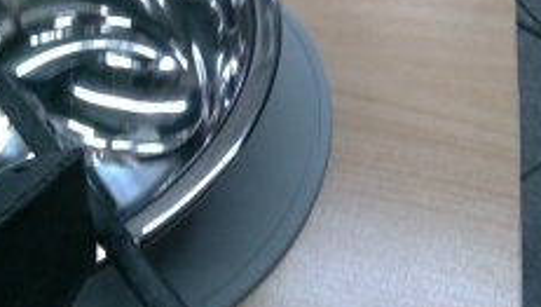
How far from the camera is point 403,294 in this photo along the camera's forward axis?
14.3 centimetres

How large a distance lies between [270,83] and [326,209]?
5.4 centimetres

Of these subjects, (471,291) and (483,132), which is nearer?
(471,291)

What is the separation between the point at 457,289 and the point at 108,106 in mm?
115

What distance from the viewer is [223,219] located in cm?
15.3

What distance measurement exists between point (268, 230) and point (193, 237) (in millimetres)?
22

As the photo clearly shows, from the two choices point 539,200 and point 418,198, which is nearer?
point 418,198

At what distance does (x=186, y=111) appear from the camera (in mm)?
155

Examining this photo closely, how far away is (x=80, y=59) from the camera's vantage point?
0.585 feet

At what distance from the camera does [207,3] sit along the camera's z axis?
158 millimetres

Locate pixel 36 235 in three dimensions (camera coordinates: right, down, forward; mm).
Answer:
(-32, 11, 72)

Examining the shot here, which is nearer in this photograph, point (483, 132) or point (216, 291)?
point (216, 291)

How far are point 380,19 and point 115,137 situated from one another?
0.347 feet

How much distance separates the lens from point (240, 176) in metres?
0.160

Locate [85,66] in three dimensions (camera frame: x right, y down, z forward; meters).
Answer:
(-0.058, -0.027, 0.161)

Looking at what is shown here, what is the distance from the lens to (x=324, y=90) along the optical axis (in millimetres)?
173

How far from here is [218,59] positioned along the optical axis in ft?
0.495

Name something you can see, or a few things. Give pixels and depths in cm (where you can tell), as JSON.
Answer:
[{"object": "black stick", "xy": [151, 289]}, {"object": "bowl", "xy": [92, 31], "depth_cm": 18.0}]
